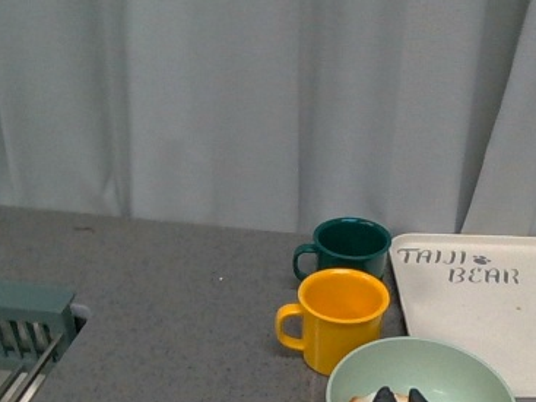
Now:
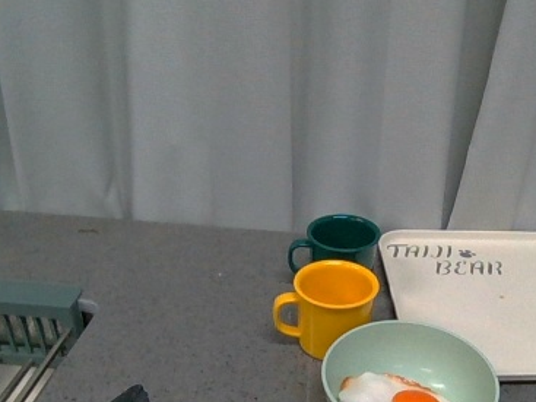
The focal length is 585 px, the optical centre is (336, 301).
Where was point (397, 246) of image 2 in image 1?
[408, 250]
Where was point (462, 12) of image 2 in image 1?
[484, 3]
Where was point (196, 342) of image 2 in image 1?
[193, 353]
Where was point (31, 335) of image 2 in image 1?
[21, 339]
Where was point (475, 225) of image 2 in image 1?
[491, 229]
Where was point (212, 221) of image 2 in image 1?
[214, 220]
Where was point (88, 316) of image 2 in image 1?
[80, 322]
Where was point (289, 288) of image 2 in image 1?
[293, 298]
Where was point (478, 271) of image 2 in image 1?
[493, 279]
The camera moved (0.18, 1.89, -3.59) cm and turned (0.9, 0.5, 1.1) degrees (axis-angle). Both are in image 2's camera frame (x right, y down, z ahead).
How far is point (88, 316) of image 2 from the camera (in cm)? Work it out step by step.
In image 1: (80, 322)
Lens distortion: small
With the camera's turn undone = (80, 322) rotated by (-0.9, -0.5, -1.1) degrees = (74, 336)
Shift in y = 336 − 316 = 20 px
Pixels from centre = 336 − 301 = 35 px
Depth = (focal length × move down − pixels from centre × move ahead) ÷ shift = (585 × 1.89 − 35 × (-3.59)) ÷ 20 = (1105.65 − (-125.65)) ÷ 20 = 1231.3 ÷ 20 = 61.6 cm
